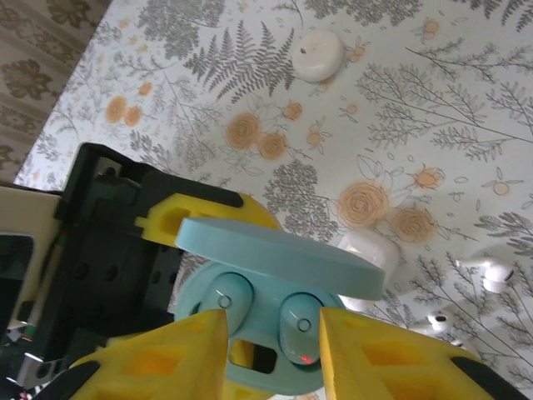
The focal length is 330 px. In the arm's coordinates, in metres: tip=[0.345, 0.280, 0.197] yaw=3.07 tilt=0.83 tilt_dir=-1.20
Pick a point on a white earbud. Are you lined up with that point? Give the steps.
White earbud: pixel (498, 272)
Where the gripper would land if lowered vertically: (283, 321)
Error right in the picture ≈ 0.084 m
Error up in the picture ≈ 0.018 m
Picture right, in the arm's axes = (cos(yaw), sin(yaw)) = (cos(3.07), sin(3.07)) = (-0.997, 0.072)
Picture up, in the arm's axes = (-sin(yaw), cos(yaw)) = (-0.072, -0.997)
Move = error right × picture right + error up × picture up = 0.084 × (-0.997, 0.072) + 0.018 × (-0.072, -0.997) = (-0.085, -0.012) m
New position = tip + move = (0.345, 0.280) + (-0.085, -0.012) = (0.260, 0.268) m
Length of the move = √((-0.085)² + (-0.012)²) = 0.086 m
Lined up (within 0.02 m)? 0.086 ≥ 0.02, so no
